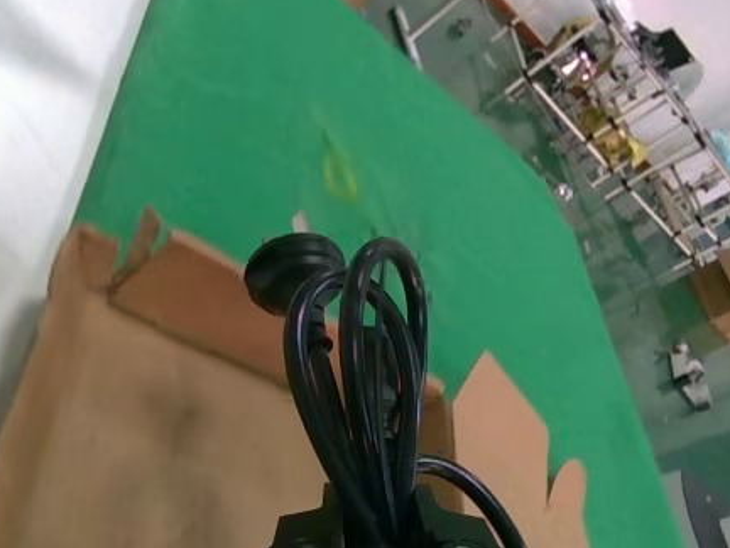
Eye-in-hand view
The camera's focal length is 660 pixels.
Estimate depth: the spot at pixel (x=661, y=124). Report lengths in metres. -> 4.950 m.
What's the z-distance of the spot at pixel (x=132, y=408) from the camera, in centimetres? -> 27.2 cm.
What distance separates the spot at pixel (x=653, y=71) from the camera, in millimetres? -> 4052 mm.
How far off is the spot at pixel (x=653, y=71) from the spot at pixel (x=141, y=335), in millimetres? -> 4367 mm.
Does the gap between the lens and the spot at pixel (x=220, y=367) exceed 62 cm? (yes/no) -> No.
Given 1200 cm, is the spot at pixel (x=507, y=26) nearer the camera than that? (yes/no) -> Yes.
